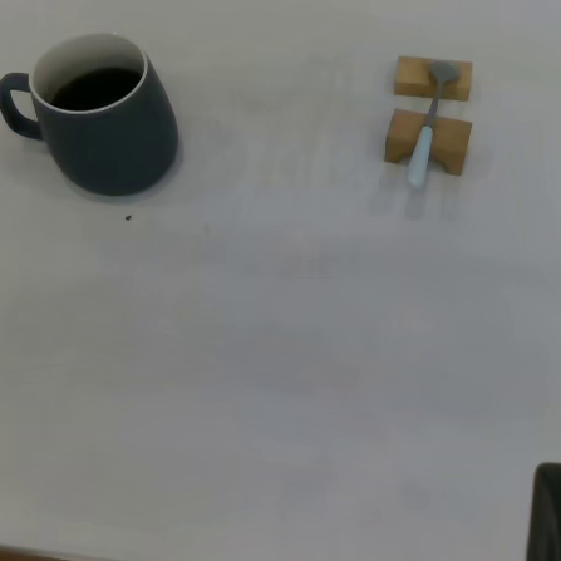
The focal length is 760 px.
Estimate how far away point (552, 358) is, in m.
0.51
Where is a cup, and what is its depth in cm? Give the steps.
Pixel: (102, 119)
Edges: (47, 149), (161, 83)
Span in the image = √((161 - 47)² + (149 - 83)²) = 132 px
Real span ≈ 9.3 cm
Depth = focal length × real span / span in the image = 760 × 9.3 / 132 = 53.5 cm
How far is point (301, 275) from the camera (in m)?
0.54
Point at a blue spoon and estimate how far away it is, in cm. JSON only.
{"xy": [427, 127], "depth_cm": 55.8}
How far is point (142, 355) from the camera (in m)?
0.51
